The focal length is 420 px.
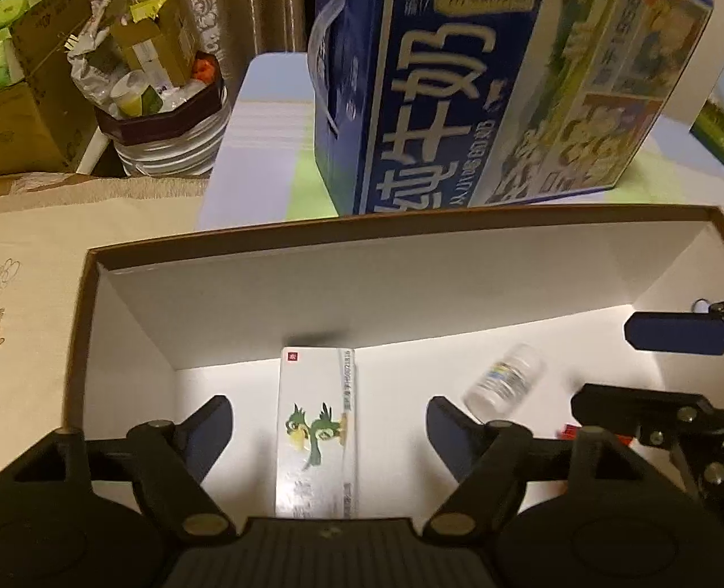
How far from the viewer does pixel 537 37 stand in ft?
0.606

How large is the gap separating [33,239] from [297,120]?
609 millimetres

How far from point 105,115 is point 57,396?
1.982 feet

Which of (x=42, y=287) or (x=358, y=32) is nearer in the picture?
(x=358, y=32)

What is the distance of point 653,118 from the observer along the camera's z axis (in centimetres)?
27.6

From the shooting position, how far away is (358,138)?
0.224 meters

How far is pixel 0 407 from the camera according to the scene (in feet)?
1.448

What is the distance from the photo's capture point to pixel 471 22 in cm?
17.0

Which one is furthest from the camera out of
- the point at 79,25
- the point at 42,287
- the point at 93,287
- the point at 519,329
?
the point at 79,25

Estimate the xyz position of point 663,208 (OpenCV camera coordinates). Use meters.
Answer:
(0.165, -0.047, 0.184)

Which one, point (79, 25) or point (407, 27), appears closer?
point (407, 27)

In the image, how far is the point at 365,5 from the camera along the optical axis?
0.158 meters

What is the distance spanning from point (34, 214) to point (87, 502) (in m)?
0.863

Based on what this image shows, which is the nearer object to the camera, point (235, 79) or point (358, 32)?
point (358, 32)

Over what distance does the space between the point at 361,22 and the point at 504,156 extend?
143mm

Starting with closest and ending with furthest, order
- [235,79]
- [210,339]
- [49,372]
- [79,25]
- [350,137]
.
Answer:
[210,339] < [350,137] < [49,372] < [79,25] < [235,79]

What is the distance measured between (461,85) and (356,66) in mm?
58

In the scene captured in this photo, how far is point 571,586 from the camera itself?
1.60 inches

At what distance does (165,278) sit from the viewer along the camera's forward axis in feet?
0.508

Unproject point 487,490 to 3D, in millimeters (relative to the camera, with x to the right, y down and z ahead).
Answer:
(24, 36, 69)

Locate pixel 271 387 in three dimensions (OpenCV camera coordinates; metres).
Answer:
(-0.051, 0.053, 0.233)

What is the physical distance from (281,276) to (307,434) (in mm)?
79

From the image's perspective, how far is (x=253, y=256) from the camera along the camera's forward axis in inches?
6.14
